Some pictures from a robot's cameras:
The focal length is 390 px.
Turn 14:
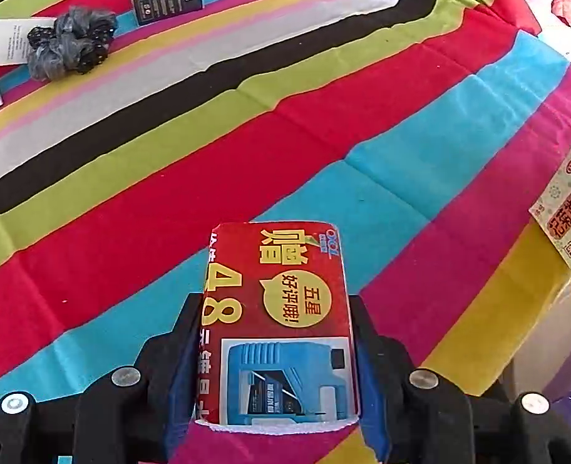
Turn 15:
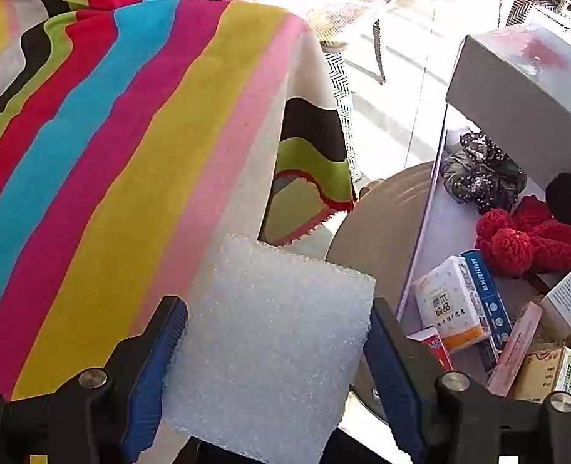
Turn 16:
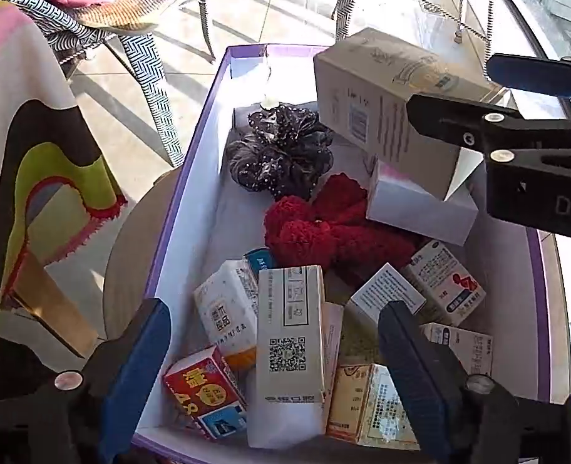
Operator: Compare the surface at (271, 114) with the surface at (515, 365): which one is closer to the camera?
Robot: The surface at (515, 365).
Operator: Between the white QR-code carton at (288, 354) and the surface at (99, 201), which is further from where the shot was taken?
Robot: The surface at (99, 201).
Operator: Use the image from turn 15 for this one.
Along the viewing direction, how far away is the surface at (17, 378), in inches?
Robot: Approximately 5.1 inches.
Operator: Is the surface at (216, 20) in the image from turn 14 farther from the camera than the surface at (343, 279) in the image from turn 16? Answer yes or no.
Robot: Yes.
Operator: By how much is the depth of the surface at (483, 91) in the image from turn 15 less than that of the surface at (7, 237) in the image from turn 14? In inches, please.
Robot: 2.4 inches.
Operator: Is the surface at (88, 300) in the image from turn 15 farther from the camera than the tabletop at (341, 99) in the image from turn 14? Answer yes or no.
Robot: No.
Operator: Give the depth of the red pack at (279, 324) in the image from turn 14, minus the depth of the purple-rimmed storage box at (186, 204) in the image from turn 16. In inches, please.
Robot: -5.8 inches.
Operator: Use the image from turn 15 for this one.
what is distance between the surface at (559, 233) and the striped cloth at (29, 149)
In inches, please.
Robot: Approximately 17.8 inches.
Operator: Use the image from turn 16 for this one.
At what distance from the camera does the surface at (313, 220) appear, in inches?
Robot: Approximately 12.4 inches.
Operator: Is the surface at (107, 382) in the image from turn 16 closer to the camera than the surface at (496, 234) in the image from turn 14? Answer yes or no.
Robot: Yes.
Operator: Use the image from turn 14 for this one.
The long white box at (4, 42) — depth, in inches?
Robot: Approximately 10.9 inches.
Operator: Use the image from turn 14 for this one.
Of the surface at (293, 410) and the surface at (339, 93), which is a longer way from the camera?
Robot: The surface at (339, 93).
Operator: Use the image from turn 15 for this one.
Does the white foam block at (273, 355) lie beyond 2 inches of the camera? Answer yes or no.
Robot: Yes.
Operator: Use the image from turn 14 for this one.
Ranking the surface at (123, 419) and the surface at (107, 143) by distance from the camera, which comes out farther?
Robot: The surface at (107, 143).
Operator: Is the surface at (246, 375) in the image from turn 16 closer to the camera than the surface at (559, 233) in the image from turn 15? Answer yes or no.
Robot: Yes.
